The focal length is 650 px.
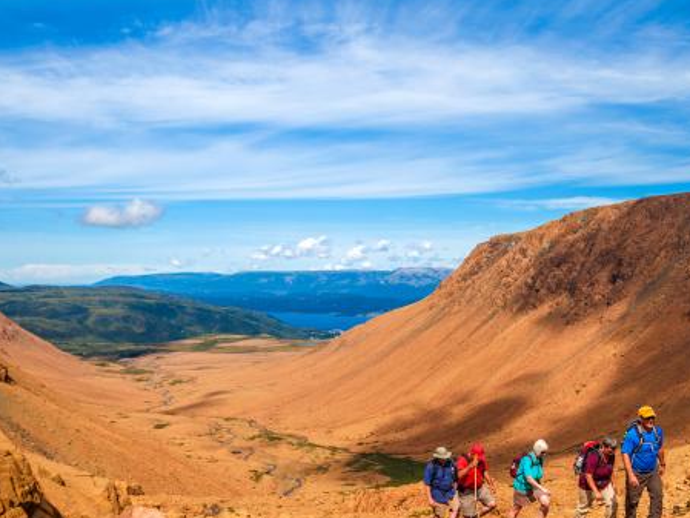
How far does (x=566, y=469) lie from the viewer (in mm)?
28976

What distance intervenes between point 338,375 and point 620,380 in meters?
36.9

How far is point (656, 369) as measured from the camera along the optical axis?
4201cm

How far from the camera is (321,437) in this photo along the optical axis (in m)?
52.6

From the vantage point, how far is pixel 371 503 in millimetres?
21743

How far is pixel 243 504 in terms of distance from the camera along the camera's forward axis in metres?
21.6

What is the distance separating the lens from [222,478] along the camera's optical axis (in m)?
33.2

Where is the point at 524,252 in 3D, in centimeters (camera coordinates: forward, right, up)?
(7293, 2004, 59)

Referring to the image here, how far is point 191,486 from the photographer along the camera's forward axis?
29.8 m

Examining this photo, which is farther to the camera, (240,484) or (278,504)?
(240,484)

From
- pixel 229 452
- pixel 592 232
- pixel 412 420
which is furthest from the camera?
pixel 592 232

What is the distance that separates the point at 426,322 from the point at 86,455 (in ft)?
183

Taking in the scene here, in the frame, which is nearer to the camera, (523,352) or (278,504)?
(278,504)

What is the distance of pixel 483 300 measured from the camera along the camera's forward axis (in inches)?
2861

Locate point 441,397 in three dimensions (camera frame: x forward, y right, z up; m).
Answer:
(54.73, 8.17, -11.73)

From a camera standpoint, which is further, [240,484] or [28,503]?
[240,484]

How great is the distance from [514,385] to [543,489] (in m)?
39.4

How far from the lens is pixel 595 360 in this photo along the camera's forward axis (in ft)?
156

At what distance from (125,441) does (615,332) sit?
1447 inches

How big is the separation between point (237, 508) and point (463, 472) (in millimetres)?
10402

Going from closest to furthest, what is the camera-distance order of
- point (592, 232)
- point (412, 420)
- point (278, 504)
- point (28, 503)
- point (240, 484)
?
point (28, 503) → point (278, 504) → point (240, 484) → point (412, 420) → point (592, 232)

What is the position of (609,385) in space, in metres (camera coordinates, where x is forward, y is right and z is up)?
(43.39, 17.64, -8.46)

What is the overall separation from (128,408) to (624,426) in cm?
5111
